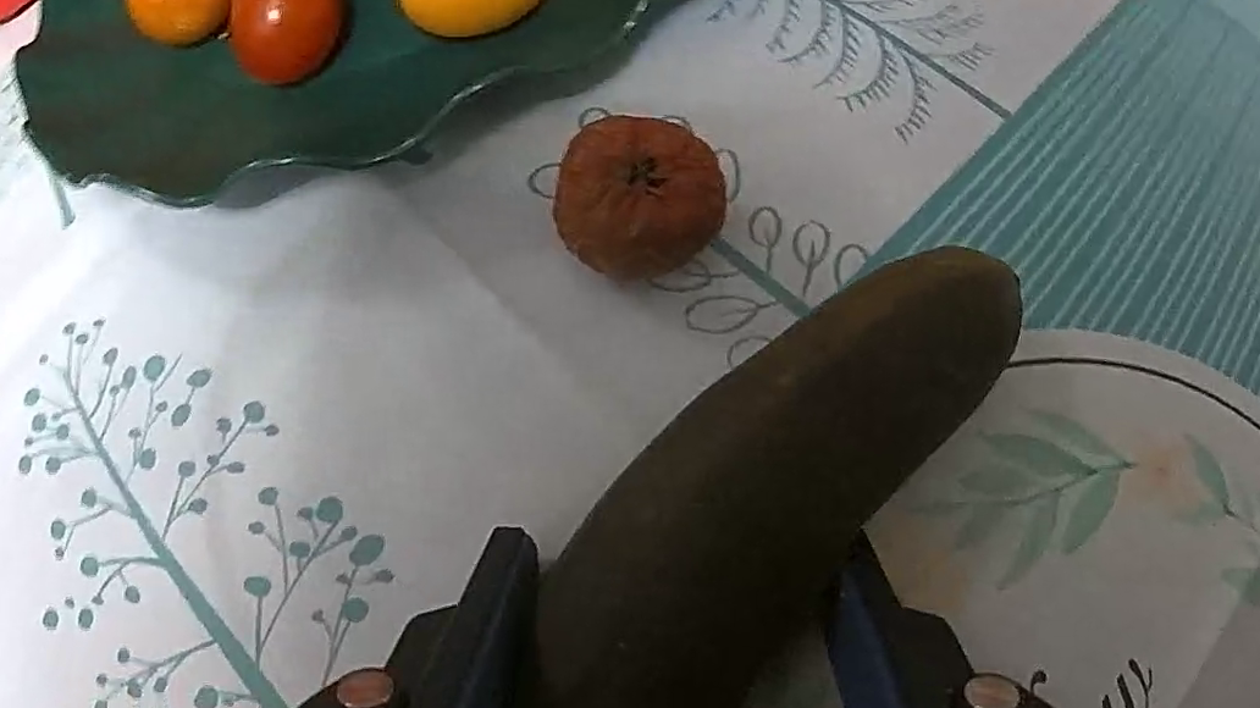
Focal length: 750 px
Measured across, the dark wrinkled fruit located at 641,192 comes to 3 cm.
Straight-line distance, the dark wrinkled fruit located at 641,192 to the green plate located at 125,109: 15 cm.
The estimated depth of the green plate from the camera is 16 cm.
